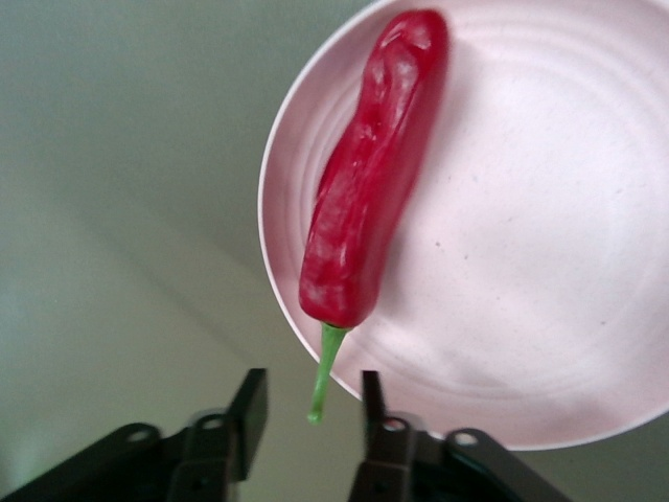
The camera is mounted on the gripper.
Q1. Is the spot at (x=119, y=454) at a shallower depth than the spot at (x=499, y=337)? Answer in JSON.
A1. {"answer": true}

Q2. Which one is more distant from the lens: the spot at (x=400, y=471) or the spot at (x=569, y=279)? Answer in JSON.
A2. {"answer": "spot at (x=569, y=279)"}

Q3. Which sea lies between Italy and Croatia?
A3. The Adriatic Sea

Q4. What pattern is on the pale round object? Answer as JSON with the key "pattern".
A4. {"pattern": "concentric rings"}

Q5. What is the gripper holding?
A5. The gripper isn't holding anything.

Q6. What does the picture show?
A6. A red pepper with a green stem lies on a pale pink plate, with the black jaws of a gripper at the bottom edge.

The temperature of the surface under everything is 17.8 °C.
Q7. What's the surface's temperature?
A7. 17.8 °C

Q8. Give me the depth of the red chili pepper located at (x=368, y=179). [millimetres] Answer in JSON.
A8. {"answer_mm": 164}

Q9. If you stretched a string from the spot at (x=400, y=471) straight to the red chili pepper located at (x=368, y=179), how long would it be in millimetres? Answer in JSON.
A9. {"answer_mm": 108}

